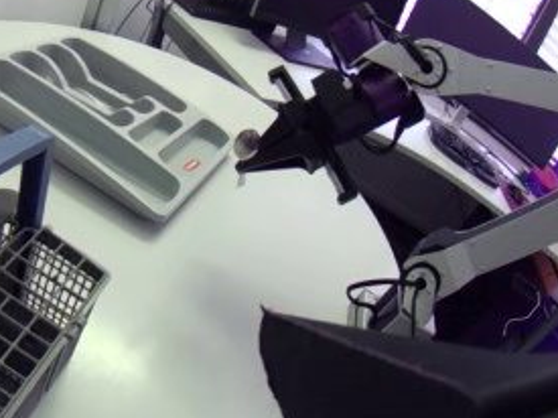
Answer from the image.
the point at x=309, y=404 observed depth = 0.086 m
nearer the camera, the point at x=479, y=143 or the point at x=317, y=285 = The point at x=317, y=285
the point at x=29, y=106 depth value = 0.583 m
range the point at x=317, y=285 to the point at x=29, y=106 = 0.485 m
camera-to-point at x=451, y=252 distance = 0.500 m
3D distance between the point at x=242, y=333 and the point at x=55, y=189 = 0.280 m
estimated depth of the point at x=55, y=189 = 0.504 m
